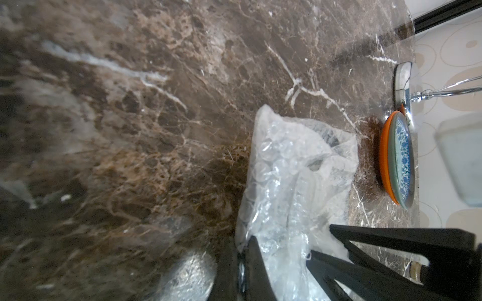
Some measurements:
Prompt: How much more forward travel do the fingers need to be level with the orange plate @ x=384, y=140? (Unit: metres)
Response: approx. 0.172 m

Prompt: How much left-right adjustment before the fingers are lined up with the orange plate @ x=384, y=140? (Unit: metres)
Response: right 0.221 m

